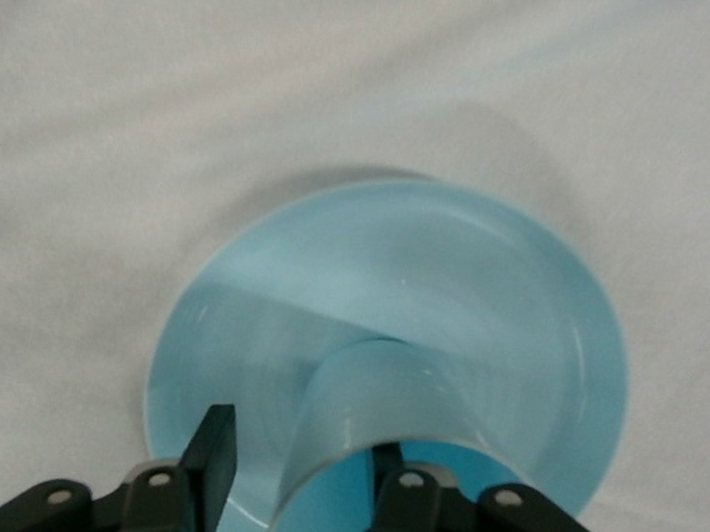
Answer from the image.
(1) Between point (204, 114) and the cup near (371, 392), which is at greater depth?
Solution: point (204, 114)
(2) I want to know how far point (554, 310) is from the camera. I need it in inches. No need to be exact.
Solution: 8
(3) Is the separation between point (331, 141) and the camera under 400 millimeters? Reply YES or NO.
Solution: YES.
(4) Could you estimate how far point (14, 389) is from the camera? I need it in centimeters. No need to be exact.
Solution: 21
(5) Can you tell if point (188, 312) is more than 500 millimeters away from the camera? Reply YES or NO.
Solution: NO.
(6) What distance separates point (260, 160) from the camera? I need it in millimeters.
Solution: 191
